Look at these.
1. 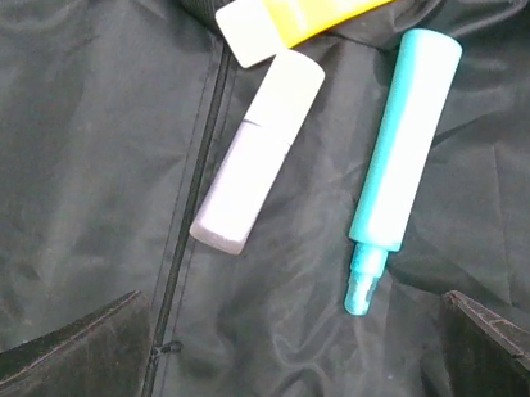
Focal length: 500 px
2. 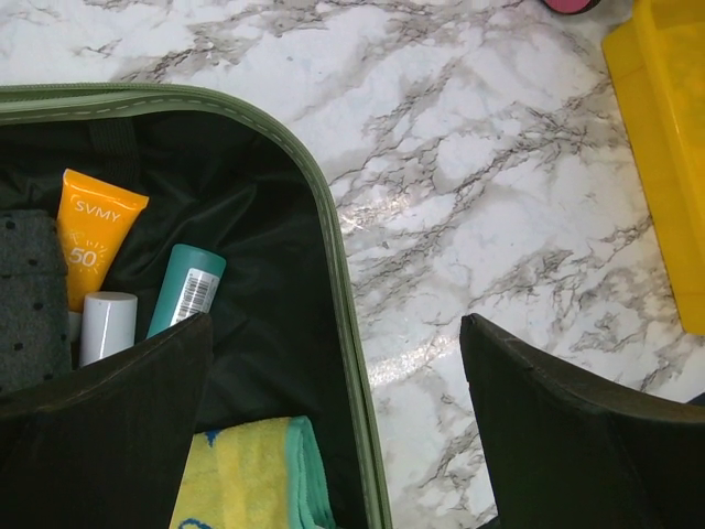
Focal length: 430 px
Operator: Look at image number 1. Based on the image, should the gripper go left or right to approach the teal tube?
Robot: Right.
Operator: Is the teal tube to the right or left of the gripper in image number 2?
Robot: Left.
